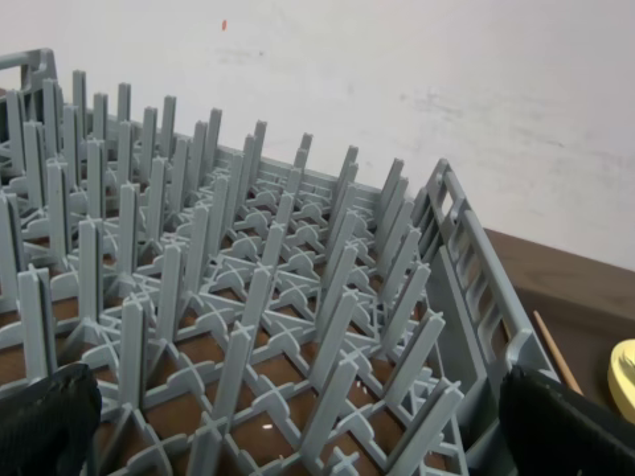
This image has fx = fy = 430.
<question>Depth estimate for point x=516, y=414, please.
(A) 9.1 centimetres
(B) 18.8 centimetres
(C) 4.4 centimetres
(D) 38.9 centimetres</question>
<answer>A</answer>
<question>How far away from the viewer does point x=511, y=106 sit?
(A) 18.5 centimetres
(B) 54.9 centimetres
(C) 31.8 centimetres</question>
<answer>B</answer>
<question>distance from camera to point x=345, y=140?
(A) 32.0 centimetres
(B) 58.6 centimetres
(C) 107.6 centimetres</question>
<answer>B</answer>
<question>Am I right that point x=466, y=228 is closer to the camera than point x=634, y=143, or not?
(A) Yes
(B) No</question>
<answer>A</answer>
